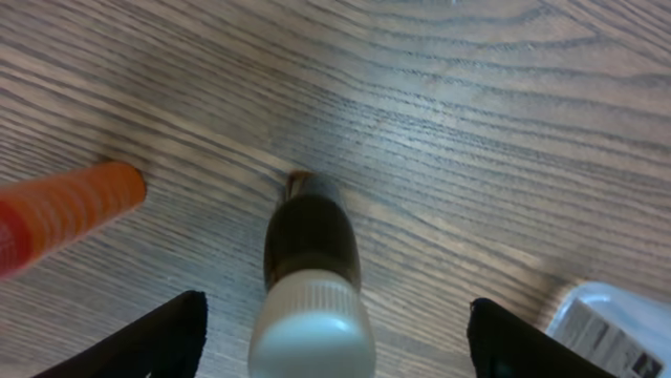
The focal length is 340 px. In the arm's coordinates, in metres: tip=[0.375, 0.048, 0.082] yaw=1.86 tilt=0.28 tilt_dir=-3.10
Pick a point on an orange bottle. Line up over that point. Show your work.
Orange bottle: at (55, 206)
Going straight down, the gripper lands at: (333, 310)
Offset right in the image ~ -0.093 m
Offset up in the image ~ 0.023 m
Image right, in the arm's axes = (cos(yaw), sin(yaw)) = (cos(1.86), sin(1.86)) = (-0.285, 0.958)
Image up, in the arm's axes = (-sin(yaw), cos(yaw)) = (-0.958, -0.285)
Move = offset right * image right + offset up * image up = -0.093 * (-0.285, 0.958) + 0.023 * (-0.958, -0.285) = (0.004, -0.096) m
New position = tip + move = (0.375, 0.048) + (0.004, -0.096) = (0.379, -0.048) m
Length of the move = sqrt(0.004**2 + (-0.096)**2) = 0.096 m
Lined up to begin with (within 0.02 m)? 0.096 >= 0.02, so no
